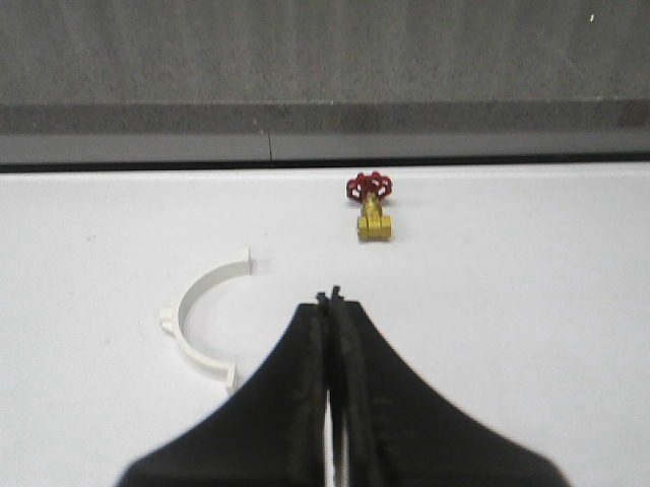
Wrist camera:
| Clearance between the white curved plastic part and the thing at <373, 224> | 11.3 centimetres |
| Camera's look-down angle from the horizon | 45° |
